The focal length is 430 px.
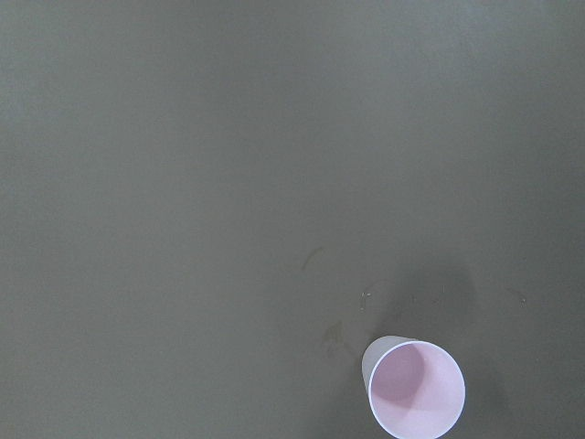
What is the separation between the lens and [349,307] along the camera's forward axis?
41.6cm

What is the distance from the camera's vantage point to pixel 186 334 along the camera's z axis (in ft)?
1.341

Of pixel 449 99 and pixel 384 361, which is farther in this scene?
pixel 449 99

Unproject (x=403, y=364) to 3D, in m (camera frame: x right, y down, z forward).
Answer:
(0.107, 0.137, 0.410)

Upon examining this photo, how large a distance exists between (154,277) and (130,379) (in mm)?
98

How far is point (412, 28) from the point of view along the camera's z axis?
447mm

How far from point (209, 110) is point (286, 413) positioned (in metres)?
0.307

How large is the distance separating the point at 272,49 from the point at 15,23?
26.7cm

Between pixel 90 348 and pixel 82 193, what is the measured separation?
0.494 ft

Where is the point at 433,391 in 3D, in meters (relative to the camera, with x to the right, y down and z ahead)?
(0.126, 0.152, 0.381)

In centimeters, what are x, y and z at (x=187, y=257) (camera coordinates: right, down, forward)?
(-10.3, 3.5, 41.6)

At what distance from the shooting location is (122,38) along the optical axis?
1.432 feet

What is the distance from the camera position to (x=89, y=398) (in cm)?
40.0

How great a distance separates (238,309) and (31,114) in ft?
0.934

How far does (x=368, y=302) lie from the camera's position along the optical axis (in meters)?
0.418

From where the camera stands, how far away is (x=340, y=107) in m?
0.436

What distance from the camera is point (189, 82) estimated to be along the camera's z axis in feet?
1.424

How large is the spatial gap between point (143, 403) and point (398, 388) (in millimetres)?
243

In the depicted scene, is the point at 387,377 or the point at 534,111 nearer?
the point at 387,377

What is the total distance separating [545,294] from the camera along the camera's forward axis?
424 mm
